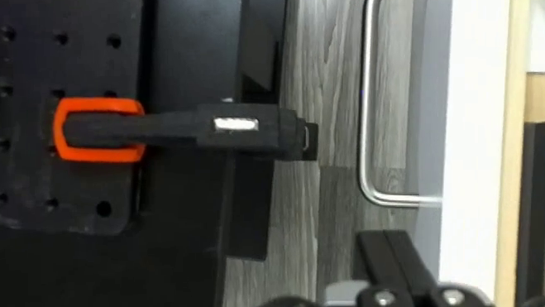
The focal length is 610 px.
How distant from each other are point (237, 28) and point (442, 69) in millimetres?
93

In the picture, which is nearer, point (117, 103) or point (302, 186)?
point (117, 103)

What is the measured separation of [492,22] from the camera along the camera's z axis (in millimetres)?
243

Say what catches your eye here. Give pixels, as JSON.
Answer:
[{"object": "metal bar handle", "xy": [367, 91]}]

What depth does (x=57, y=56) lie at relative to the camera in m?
0.279

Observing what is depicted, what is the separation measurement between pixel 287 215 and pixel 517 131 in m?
0.865

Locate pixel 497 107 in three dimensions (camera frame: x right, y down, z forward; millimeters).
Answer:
(88, -18, 241)

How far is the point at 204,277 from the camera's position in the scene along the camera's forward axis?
11.10 inches

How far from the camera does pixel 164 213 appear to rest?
28.5cm

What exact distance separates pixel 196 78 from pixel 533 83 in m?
0.179

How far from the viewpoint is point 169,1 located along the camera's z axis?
28.5 centimetres

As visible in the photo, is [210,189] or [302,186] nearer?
[210,189]

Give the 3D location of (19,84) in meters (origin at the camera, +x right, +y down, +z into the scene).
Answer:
(-0.115, -0.031, 0.280)

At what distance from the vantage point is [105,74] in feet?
0.905

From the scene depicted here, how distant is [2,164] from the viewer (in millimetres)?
280

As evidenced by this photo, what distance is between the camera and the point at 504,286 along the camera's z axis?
0.806 feet

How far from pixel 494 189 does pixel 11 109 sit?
0.214m

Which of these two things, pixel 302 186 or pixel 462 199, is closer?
pixel 462 199
